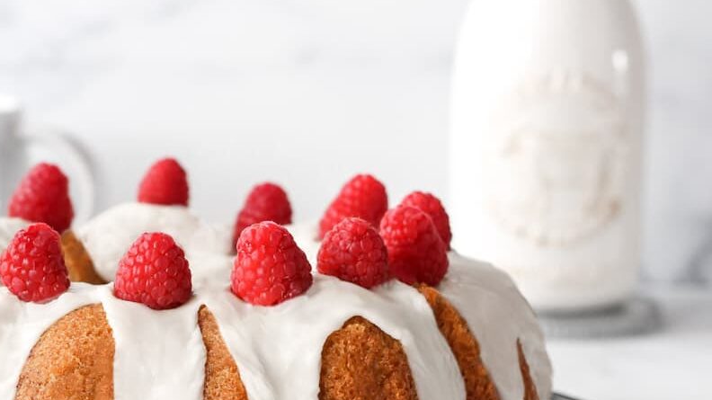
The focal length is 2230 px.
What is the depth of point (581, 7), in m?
0.958
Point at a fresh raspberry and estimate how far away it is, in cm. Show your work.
Location: (269, 265)
Opposite edges: (257, 224), (279, 302)
Span in the image = √((279 - 257)² + (302 - 224)²) = 81 px
Physical span ≈ 2.5 cm
Distance = focal length × physical span / span in the image = 2230 × 2.5 / 81 = 68.8 cm
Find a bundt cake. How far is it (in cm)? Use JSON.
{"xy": [164, 382], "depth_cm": 67.7}
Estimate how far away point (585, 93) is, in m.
0.966
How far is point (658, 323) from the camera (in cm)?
105.9
